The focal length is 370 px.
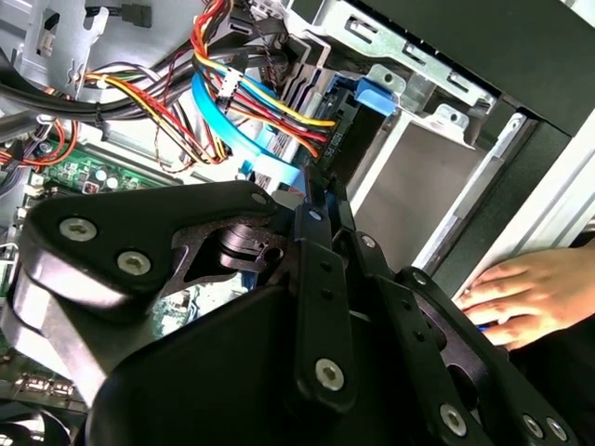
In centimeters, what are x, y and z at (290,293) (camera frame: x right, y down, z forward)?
(-0.1, 1.7, 8.8)

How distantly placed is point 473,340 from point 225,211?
79mm

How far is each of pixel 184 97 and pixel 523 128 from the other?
213mm

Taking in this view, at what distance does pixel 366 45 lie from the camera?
136 mm

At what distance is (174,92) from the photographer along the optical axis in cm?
23.2

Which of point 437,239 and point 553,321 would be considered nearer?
point 437,239

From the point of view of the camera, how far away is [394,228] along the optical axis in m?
0.25

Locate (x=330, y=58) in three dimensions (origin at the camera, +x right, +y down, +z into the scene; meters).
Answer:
(0.017, -0.079, 0.177)

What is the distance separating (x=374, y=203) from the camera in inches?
11.63

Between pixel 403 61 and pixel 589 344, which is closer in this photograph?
pixel 403 61

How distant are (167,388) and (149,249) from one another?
0.03 metres

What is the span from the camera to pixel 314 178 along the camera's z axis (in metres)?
0.15

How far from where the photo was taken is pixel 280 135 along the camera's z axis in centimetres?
20.8

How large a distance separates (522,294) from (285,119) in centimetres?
35.3

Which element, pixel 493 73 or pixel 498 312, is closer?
pixel 493 73

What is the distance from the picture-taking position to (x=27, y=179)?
28.7 cm

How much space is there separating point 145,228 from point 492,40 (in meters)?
0.14

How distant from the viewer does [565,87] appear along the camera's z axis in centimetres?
14.8

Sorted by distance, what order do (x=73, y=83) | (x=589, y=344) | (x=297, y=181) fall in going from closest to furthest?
(x=297, y=181)
(x=73, y=83)
(x=589, y=344)

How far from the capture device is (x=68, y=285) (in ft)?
0.21

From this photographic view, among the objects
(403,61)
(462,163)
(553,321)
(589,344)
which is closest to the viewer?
(403,61)

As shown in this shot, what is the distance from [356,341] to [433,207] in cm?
15.2

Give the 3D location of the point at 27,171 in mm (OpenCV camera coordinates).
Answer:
(-209, -39, 283)
